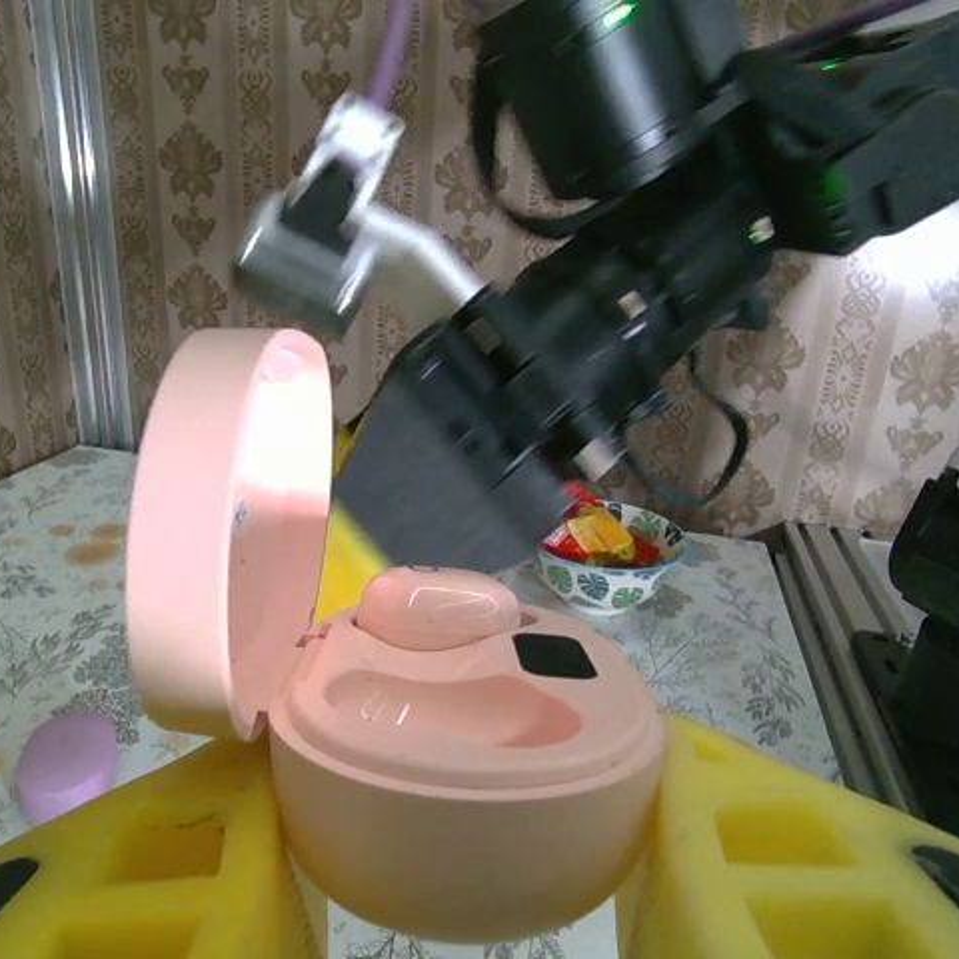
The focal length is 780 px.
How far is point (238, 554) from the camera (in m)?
0.085
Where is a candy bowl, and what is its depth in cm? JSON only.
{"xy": [612, 556], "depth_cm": 55.8}
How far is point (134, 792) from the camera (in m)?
0.071
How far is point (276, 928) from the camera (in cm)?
6.2
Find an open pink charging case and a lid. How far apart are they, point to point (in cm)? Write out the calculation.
Open pink charging case: at (462, 770), depth ≈ 6.1 cm
Lid: at (222, 528), depth ≈ 5.8 cm
Gap across the image ≈ 2.6 cm
Depth gap = 6.1 − 5.8 = 0.3 cm
Distance = √(gap across the image² + depth gap²) = √(2.6² + 0.3²) = 2.6 cm
